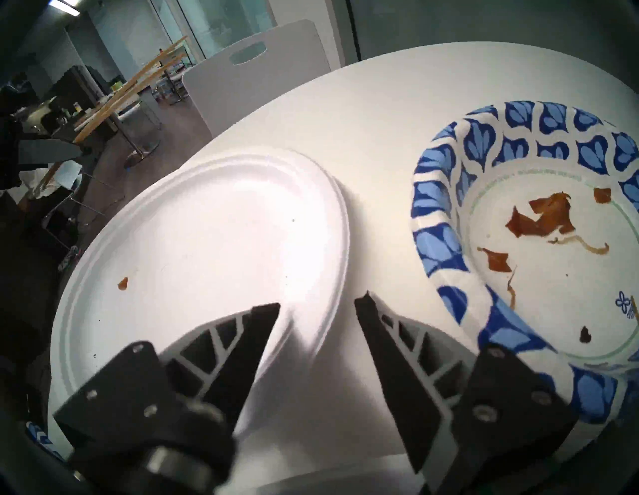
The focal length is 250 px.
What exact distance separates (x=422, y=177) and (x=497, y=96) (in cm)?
20.5

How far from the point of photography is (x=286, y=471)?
87 millimetres

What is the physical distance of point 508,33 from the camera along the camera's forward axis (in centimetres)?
42.1

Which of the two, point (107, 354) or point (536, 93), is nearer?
point (107, 354)

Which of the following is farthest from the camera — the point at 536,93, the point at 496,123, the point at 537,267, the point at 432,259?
the point at 536,93

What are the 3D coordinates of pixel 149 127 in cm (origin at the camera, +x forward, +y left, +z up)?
(342.7, 262.2, 178.4)

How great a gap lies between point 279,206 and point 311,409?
0.139m

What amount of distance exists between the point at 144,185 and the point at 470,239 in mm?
2808

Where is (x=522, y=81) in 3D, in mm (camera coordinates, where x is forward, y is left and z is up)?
(221, -238, 185)

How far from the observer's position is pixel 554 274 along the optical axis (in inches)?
4.05

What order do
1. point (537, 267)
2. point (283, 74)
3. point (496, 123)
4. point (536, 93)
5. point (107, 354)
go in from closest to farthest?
point (537, 267), point (496, 123), point (107, 354), point (536, 93), point (283, 74)

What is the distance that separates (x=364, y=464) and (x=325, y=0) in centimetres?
111.3

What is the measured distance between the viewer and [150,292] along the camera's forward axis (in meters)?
0.175

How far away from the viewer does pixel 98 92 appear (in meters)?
3.707

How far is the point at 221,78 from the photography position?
0.652 m

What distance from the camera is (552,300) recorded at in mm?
96

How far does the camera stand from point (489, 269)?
0.116 metres

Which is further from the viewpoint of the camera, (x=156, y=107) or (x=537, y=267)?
(x=156, y=107)

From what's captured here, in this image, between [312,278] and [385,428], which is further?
[312,278]

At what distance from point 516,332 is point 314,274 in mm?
90

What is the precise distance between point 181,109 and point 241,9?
8.933 feet

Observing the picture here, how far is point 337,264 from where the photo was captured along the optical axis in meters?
0.124

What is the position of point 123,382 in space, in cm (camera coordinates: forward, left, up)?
(5.3, 5.1, -3.7)
